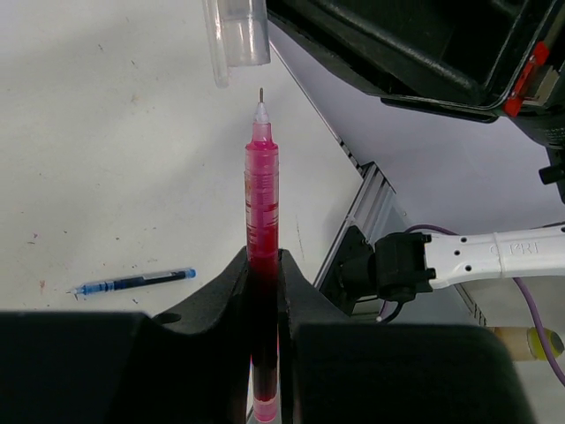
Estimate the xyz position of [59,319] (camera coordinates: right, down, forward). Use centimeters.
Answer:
(-2.2, 1.0, 3.4)

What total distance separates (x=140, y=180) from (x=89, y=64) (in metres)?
0.136

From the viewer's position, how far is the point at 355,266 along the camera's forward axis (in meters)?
0.518

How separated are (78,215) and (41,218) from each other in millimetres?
29

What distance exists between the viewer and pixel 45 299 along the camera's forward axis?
28.5cm

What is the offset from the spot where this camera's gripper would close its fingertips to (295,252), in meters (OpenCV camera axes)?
(0.026, 0.037, 0.355)

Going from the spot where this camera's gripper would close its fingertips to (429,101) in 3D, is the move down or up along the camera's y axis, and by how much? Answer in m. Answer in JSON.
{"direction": "up", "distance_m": 0.053}

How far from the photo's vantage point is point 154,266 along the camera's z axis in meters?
0.356

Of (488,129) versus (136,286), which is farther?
(488,129)

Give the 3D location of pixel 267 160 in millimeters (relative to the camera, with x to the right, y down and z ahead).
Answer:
(-4, -14, 93)

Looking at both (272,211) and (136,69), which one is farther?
(136,69)

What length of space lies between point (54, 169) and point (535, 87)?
0.357 meters

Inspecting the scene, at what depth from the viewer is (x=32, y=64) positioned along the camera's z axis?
32.7cm

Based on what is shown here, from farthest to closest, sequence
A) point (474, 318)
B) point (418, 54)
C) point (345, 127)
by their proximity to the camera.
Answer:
point (474, 318)
point (345, 127)
point (418, 54)

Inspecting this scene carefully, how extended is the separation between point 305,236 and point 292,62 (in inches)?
13.92

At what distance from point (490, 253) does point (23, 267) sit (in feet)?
1.550

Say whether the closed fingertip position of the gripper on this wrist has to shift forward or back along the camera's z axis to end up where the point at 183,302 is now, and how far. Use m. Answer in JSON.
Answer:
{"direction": "back", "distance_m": 0.062}

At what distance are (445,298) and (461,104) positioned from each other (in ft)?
2.699

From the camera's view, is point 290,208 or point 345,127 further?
point 345,127

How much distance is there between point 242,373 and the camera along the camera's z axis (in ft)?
0.330

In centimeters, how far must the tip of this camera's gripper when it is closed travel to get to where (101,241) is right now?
24.3

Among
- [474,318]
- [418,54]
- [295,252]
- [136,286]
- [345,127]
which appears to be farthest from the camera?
[474,318]

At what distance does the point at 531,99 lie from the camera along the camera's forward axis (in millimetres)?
95

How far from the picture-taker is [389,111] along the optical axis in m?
0.648

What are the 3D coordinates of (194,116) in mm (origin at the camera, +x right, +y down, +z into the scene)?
(-112, -127, 445)

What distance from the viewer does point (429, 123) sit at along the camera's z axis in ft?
2.069

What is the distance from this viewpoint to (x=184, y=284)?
0.373 m
